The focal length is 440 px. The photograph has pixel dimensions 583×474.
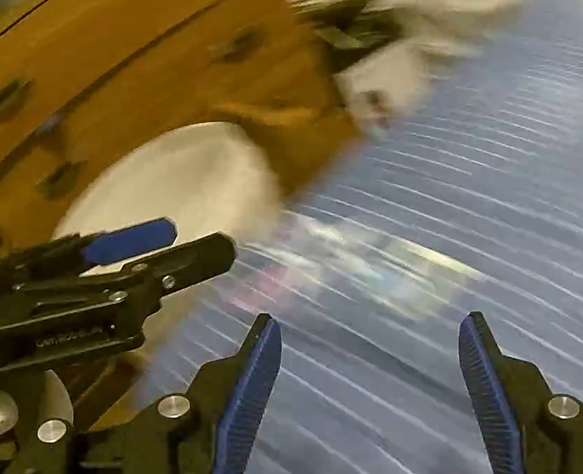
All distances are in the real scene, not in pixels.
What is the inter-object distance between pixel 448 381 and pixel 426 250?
3.53 inches

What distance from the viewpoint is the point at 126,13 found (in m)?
0.665

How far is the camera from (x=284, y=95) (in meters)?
0.914

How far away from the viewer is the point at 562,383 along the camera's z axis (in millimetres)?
167

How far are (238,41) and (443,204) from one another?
682 millimetres

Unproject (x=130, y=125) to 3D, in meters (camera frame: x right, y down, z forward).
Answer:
(-0.307, -0.202, 0.758)

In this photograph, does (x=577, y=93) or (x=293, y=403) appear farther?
(x=577, y=93)

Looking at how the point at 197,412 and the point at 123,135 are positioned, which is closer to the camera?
the point at 197,412

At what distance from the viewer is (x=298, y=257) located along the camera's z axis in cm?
29.1

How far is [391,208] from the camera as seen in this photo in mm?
295

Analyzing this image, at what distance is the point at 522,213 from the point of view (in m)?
0.245

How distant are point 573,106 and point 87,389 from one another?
3.554ft

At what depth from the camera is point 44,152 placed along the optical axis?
0.683 meters

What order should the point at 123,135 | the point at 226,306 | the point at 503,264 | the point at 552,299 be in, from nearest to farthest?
the point at 552,299 → the point at 503,264 → the point at 226,306 → the point at 123,135

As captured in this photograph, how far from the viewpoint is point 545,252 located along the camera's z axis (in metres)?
0.220

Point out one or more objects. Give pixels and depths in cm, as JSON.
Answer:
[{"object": "wooden dresser", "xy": [158, 28], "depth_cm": 71.0}]

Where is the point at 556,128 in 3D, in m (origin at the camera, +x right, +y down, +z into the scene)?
(0.203, -0.085, 0.284)

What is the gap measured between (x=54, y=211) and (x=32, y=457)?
783mm
